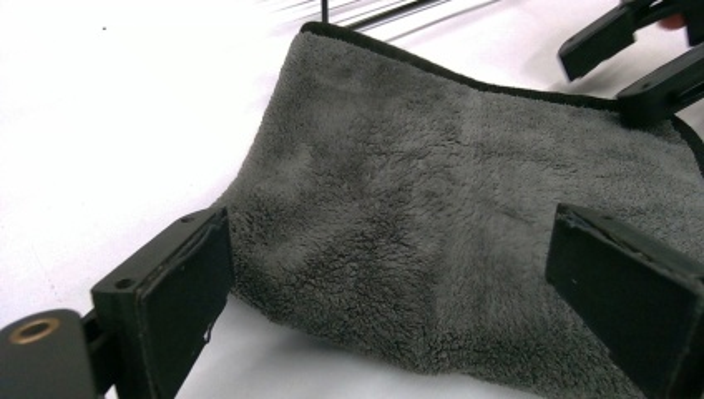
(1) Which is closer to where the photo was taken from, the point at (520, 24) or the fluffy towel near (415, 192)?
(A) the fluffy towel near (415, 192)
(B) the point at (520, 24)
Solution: (A) the fluffy towel near (415, 192)
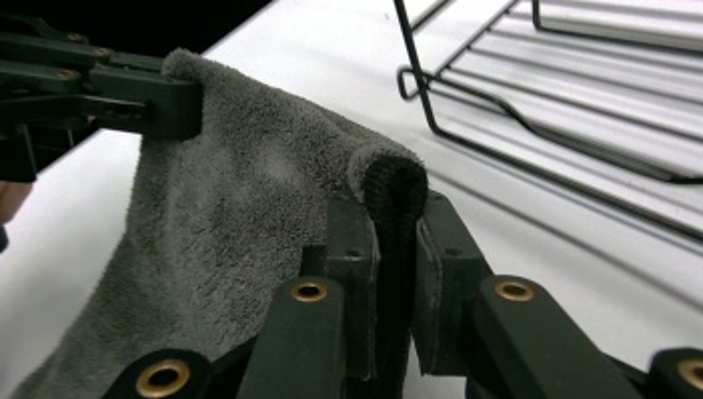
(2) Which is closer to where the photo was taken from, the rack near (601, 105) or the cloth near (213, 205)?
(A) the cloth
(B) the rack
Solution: (A) the cloth
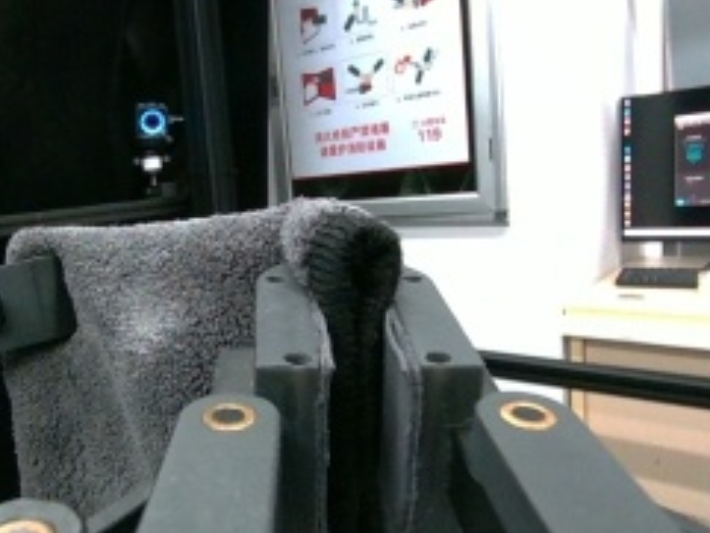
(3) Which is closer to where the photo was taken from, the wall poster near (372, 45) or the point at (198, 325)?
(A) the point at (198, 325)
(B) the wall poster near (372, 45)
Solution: (A) the point at (198, 325)
